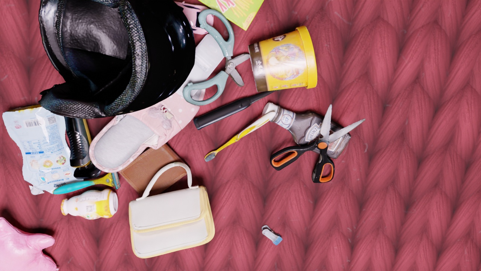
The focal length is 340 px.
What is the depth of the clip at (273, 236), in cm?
83.4
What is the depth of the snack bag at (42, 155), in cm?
70.7
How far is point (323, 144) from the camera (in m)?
0.727
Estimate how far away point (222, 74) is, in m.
0.652
